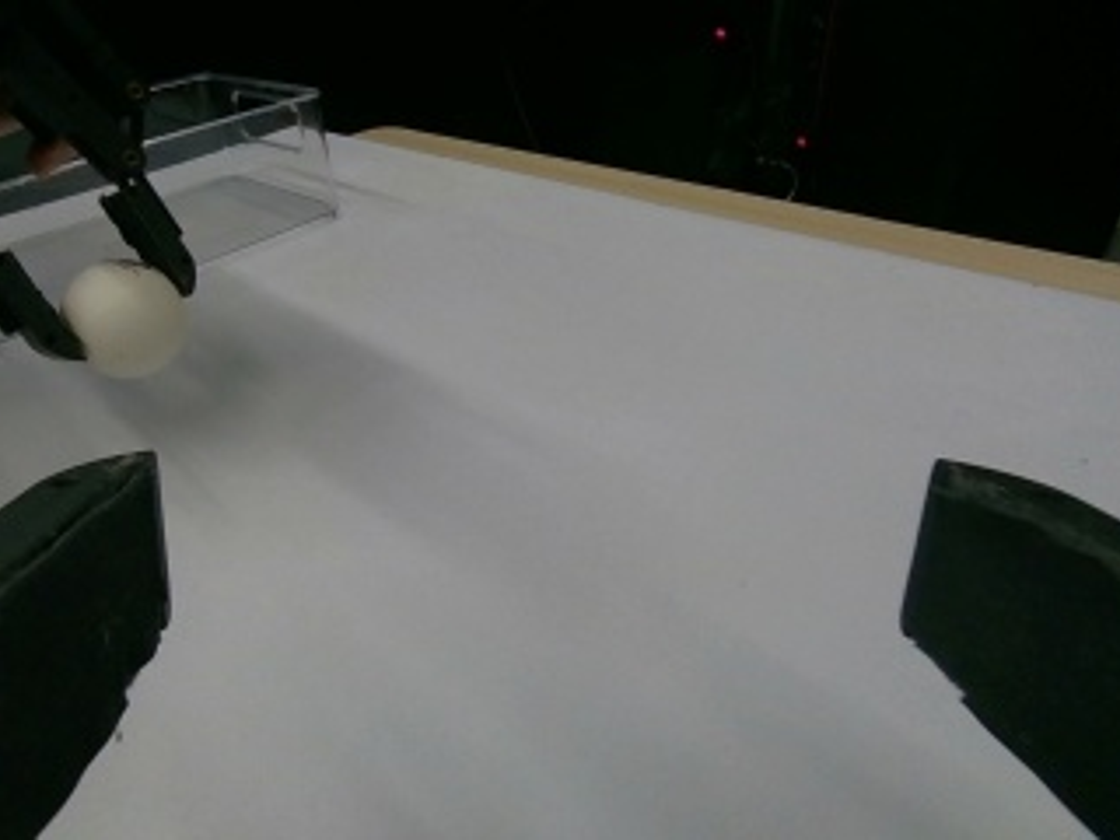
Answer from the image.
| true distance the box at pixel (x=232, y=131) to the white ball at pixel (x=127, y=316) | 227 millimeters |
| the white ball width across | 33 millimeters |
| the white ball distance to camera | 245 millimeters |
